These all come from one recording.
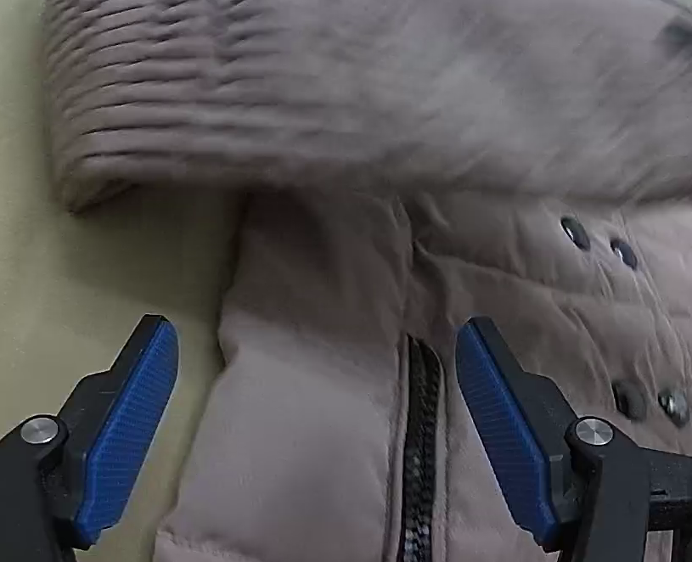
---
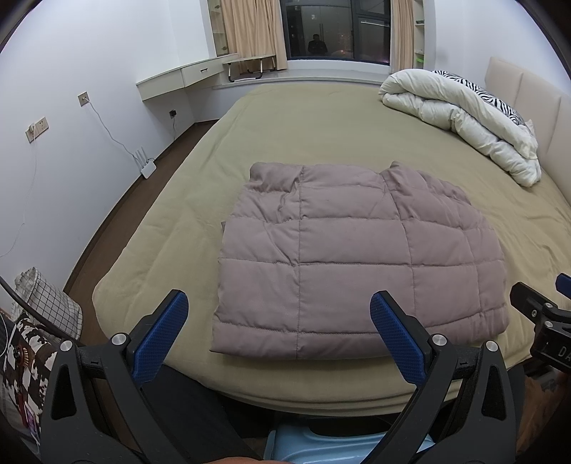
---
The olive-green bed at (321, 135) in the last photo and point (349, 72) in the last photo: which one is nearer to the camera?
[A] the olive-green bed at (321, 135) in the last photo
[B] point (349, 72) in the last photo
[A]

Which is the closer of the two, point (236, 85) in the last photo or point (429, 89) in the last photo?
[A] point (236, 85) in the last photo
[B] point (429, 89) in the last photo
[B]

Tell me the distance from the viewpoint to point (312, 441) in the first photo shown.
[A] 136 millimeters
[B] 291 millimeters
[A]

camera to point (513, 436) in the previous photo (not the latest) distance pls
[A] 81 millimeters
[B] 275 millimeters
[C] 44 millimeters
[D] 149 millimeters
[A]

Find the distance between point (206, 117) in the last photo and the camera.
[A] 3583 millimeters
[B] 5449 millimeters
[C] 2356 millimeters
[C]

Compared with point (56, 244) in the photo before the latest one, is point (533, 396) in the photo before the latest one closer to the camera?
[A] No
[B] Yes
[B]

